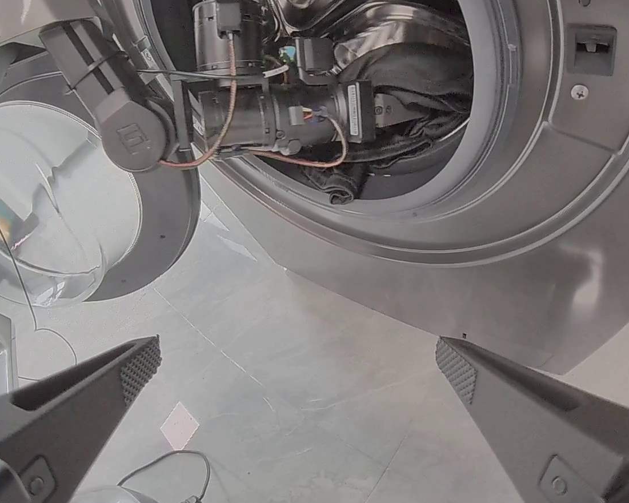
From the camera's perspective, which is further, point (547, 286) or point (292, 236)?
point (292, 236)

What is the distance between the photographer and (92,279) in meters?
0.41

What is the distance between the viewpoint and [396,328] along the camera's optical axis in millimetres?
534

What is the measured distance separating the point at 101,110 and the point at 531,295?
387 millimetres

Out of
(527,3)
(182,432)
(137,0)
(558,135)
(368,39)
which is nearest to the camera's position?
(527,3)

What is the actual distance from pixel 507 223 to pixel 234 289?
2.116 feet

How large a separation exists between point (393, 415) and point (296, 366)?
0.650 ft

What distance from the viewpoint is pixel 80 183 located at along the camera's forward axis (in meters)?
0.30

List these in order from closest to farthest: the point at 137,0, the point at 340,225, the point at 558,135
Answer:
the point at 558,135 < the point at 137,0 < the point at 340,225

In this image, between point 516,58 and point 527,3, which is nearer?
point 527,3

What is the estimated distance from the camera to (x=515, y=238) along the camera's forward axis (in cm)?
20.1

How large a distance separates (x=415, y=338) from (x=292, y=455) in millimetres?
290

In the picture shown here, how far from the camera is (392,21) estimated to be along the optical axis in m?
0.35

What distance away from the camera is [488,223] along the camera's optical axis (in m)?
0.21

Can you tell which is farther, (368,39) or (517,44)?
(368,39)

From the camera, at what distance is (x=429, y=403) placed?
44.3 cm

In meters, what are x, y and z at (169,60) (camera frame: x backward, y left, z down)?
(-0.241, 0.150, -0.193)

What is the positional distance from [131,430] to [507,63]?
883 millimetres

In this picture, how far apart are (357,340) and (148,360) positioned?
1.620ft

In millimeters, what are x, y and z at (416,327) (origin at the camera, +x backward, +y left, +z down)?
(-523, -181, 139)

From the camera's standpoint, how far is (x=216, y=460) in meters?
0.50

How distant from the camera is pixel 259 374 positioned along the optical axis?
0.58 metres

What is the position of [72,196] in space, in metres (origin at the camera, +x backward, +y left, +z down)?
(-0.308, 0.315, -0.059)
